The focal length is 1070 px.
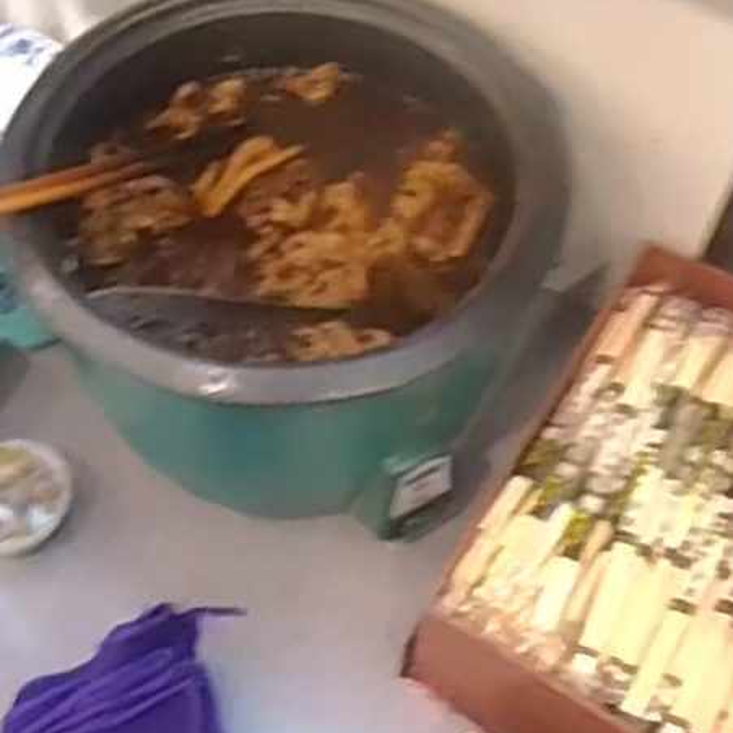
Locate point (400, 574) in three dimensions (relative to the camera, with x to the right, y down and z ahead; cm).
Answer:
(2.0, 12.4, 65.4)

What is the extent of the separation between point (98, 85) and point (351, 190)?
0.504 ft

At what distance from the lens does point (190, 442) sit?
59.0 cm

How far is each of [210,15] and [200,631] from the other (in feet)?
1.151

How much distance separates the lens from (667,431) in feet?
2.019

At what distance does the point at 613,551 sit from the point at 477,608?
78 millimetres

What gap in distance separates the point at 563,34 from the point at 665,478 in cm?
25.9

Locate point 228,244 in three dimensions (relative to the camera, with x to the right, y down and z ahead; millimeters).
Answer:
(-76, -68, 585)

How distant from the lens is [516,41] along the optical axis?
25.22 inches

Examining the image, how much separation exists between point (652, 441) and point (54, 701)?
35.8 centimetres

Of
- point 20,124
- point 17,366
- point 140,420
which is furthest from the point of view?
point 17,366

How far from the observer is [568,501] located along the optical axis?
1.937 ft

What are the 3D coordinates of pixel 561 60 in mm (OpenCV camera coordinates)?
(115, -181, 628)

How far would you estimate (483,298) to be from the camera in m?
0.526

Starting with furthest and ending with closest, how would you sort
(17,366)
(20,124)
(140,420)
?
(17,366), (140,420), (20,124)

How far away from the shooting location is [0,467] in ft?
2.078

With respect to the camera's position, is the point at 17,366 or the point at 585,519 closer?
the point at 585,519

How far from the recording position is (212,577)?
654 millimetres

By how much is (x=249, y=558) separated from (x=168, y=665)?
83 mm

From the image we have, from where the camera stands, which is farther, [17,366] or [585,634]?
[17,366]

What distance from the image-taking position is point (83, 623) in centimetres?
67.0

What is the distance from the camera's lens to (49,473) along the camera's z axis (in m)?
0.644
